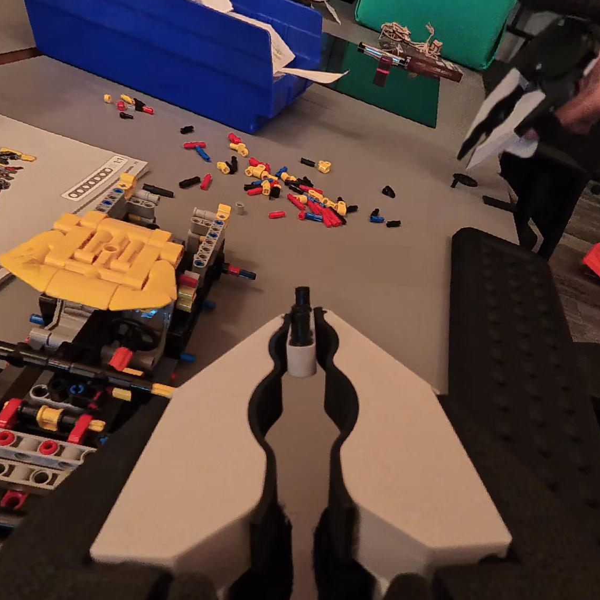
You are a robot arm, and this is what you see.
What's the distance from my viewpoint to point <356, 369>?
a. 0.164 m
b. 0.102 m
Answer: b.
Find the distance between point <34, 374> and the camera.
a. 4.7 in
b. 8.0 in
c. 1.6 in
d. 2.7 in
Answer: b.
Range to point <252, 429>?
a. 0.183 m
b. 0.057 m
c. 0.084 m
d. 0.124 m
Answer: c.
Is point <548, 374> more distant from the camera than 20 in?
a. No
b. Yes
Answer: a.
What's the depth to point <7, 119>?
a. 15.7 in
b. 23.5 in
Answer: a.
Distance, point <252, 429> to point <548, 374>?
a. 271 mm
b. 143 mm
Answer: a.
